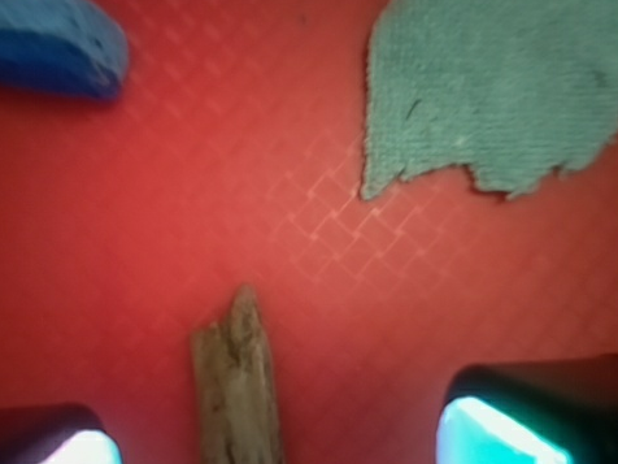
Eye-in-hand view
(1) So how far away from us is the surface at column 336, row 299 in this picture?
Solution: 11.6 cm
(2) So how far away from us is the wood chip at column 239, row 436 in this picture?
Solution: 9.9 cm
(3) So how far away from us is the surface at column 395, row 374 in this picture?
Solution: 11.5 cm
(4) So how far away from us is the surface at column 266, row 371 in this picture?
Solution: 10.2 cm
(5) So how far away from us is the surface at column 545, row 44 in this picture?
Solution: 12.3 cm
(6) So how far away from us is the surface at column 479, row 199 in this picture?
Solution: 12.2 cm
